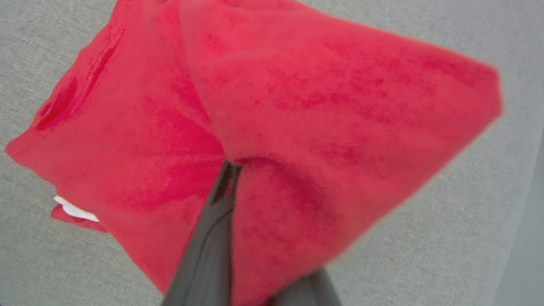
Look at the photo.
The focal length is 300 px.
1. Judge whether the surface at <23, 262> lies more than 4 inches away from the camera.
Yes.
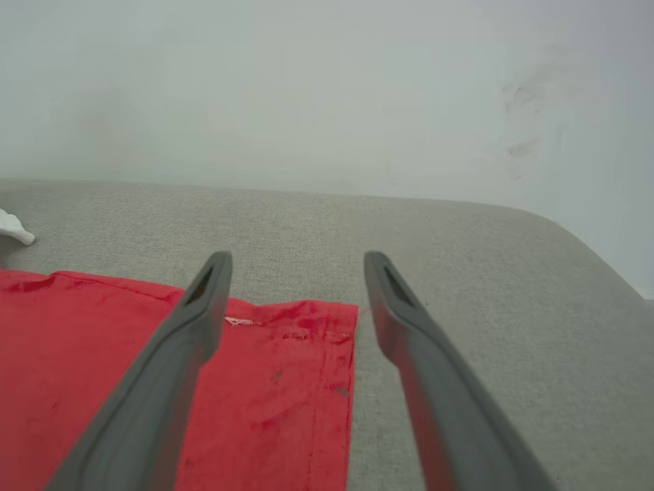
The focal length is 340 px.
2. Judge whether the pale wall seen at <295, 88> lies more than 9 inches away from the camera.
Yes.
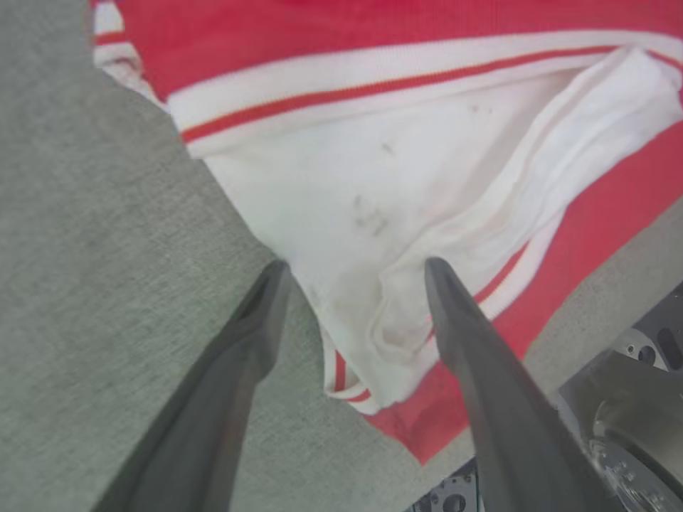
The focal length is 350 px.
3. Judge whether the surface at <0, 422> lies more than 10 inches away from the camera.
No.
